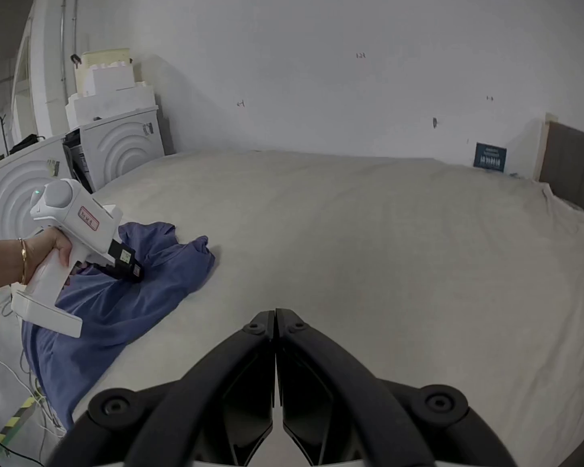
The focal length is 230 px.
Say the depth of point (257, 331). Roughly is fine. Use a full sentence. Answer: The depth of point (257, 331) is 0.09 metres.
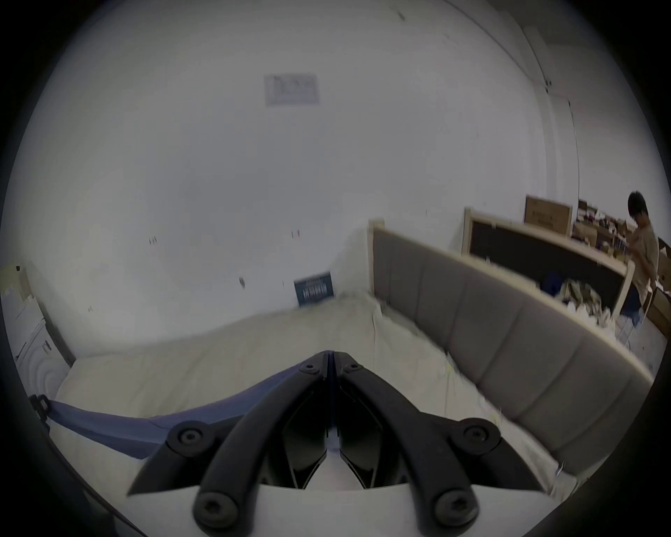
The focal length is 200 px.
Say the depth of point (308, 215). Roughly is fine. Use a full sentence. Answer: The depth of point (308, 215) is 0.79 metres.
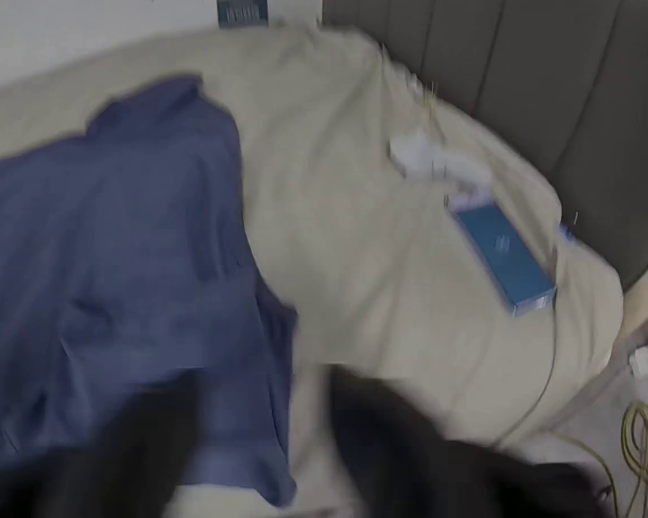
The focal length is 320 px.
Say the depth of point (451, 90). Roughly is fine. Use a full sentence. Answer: The depth of point (451, 90) is 0.46 metres.
